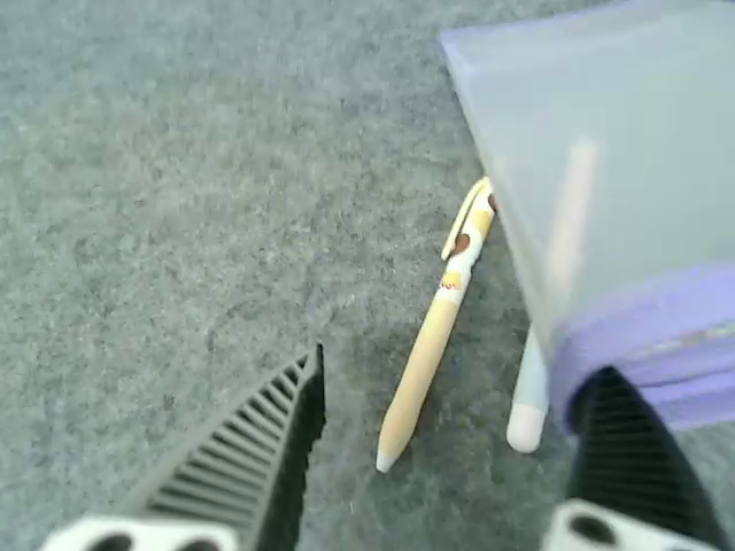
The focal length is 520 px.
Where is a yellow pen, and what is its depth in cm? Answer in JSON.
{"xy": [434, 344], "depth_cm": 20.0}
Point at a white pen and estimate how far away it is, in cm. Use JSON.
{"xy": [528, 396], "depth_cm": 18.7}
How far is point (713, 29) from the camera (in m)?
0.259
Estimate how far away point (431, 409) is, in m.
0.195
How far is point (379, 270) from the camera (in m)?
0.224
